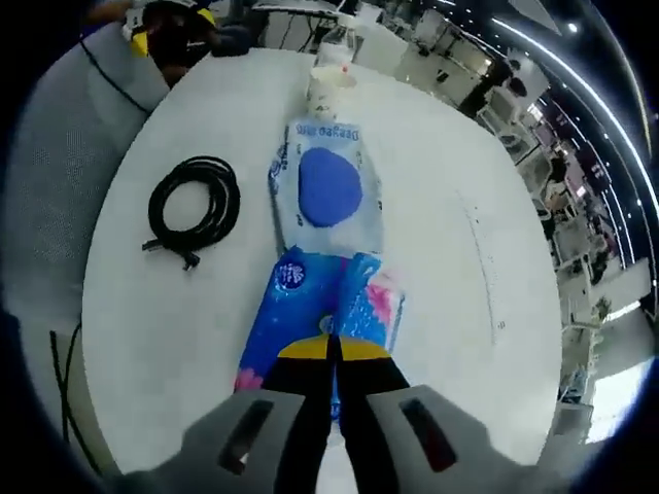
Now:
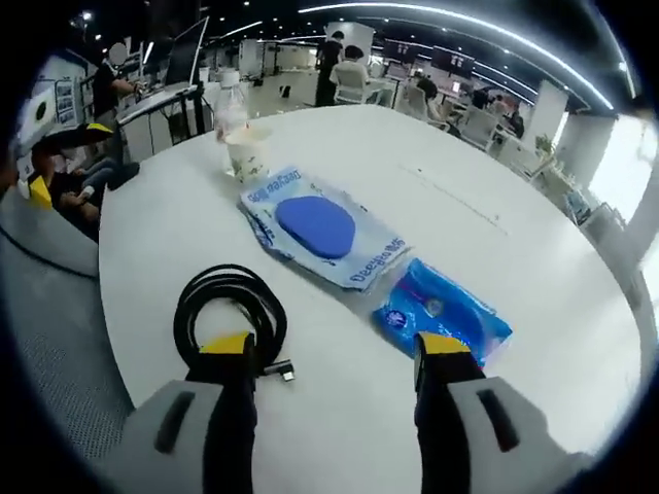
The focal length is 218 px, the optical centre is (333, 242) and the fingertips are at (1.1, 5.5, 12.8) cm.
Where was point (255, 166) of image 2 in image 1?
[323, 105]
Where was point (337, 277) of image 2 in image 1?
[289, 234]
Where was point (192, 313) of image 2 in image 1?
[176, 180]
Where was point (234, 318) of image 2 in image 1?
[199, 205]
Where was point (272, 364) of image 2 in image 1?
[190, 252]
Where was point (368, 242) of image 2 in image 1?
[351, 233]
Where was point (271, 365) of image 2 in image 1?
[190, 252]
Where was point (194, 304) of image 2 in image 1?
[184, 175]
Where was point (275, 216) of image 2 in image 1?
[302, 155]
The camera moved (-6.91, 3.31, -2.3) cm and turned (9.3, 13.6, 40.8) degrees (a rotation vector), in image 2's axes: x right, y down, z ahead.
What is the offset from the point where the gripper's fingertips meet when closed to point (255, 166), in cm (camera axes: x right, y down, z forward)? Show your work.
Same point in image 1: (323, 105)
Lens distortion: too large to triangulate
Estimated depth ≈ 28.2 cm
Right of the camera ≈ -11.0 cm
Down from the camera ≈ -10.8 cm
From the fingertips = (right, down, depth) − fingertips = (-11.0, -10.8, 28.2) − (1.1, 5.5, 12.8) = (-12.1, -16.3, 15.4) cm
Between the fingers? no
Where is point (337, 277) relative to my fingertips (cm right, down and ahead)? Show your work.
Same point in image 1: (289, 234)
Lens distortion: small
Corrected for the turn = (289, 234) rotated by (-9.3, -13.6, -40.8) degrees = (253, 320)
Disparity in x = 253 − 337 = -84 px
Pixels from centre = 253 − 333 = -80 px
Depth = (focal length × move right − pixels from centre × move ahead) ÷ disparity = (218 × (-6.91) − (-80) × (-2.3)) ÷ (-84) = (-1506.38 − 184) ÷ (-84) = -1690.38 ÷ (-84) = 20.1 cm
Right of the camera = (x − centre x) × depth ÷ focal length = (337 − 333) × 20.1 ÷ 218 = 0.4 cm
Down from the camera = (y − centre y) × depth ÷ focal length = (277 − 242) × 20.1 ÷ 218 = 3.2 cm
From the fingertips = (right, down, depth) − fingertips = (0.4, 3.2, 20.1) − (1.1, 5.5, 12.8) = (-0.7, -2.3, 7.3) cm
Between the fingers? no
